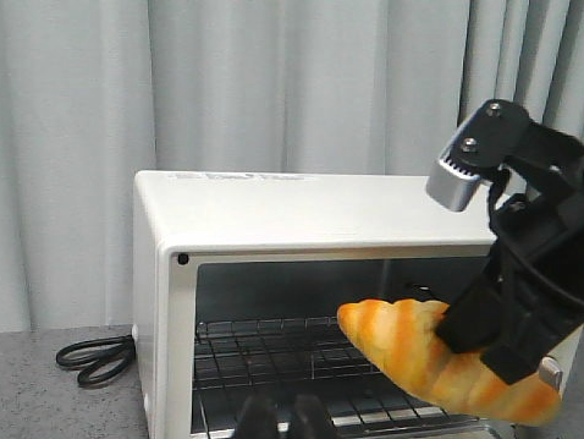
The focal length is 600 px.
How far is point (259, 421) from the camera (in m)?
0.098
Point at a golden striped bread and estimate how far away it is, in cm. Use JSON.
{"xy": [395, 335], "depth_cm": 40.5}
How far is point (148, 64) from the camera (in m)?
0.623
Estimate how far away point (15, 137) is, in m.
0.607
